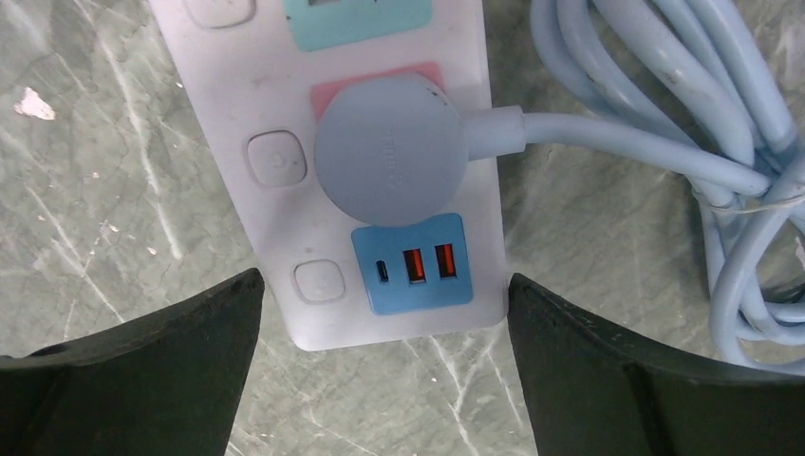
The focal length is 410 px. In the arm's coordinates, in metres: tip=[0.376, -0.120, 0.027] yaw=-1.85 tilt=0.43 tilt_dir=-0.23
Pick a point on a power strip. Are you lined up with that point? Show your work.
Power strip: pixel (373, 284)
Going straight down, the gripper lands at: (384, 278)
Gap right in the image ≈ -0.003 m
Gap up in the image ≈ 0.006 m
Image right, in the arm's axes = (cos(yaw), sin(yaw)) = (cos(-1.85), sin(-1.85)) = (-0.276, -0.961)
Image up, in the arm's axes = (-sin(yaw), cos(yaw)) = (0.961, -0.276)
Move = gap right × image right + gap up × image up = -0.003 × (-0.276, -0.961) + 0.006 × (0.961, -0.276) = (0.007, 0.001) m
New position = tip + move = (0.376, -0.120) + (0.007, 0.001) = (0.383, -0.119) m
Distance to move = √(0.007² + 0.001²) = 0.007 m
Lined up (within 0.02 m)? 0.007 < 0.02, so yes
